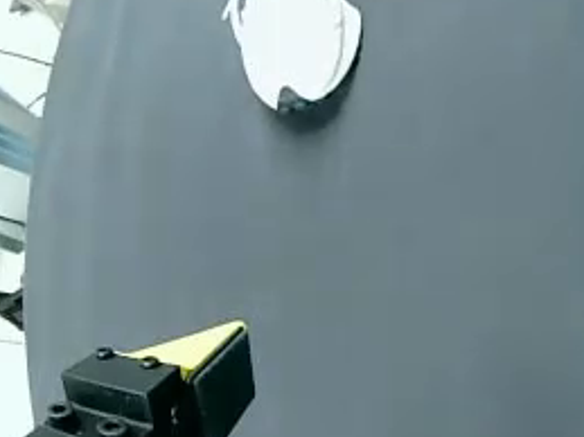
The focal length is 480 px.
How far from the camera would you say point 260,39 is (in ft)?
1.239

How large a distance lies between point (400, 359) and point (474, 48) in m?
0.265

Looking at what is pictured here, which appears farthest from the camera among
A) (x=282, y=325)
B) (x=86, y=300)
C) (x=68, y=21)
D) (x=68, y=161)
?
(x=68, y=21)

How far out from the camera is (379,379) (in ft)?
1.149

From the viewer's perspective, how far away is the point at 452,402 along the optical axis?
1.063 feet

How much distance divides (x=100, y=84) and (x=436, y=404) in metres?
0.512

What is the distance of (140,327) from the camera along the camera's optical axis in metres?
0.453

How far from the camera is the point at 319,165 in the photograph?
0.402 meters

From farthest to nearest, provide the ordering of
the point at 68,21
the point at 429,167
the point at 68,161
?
the point at 68,21
the point at 68,161
the point at 429,167

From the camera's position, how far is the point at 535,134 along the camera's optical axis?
33.0 centimetres

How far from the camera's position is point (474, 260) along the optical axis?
0.335 meters

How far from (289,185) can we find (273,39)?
12.4 centimetres

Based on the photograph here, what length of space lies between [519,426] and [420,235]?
16.9 cm

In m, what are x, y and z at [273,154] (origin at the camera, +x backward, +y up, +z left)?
(-0.423, 0.057, 0.017)

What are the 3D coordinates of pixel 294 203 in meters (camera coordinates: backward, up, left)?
(-0.405, 0.012, -0.002)

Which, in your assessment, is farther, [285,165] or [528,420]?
[285,165]

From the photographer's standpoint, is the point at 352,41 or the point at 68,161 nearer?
the point at 352,41

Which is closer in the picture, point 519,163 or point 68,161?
point 519,163

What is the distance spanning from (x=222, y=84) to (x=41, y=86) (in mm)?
1136

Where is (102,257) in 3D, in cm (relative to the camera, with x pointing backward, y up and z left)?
(-49.1, -4.7, 21.0)

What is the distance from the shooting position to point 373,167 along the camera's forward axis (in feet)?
1.253

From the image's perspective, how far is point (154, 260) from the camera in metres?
0.460

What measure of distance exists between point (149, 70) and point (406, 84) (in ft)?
0.990
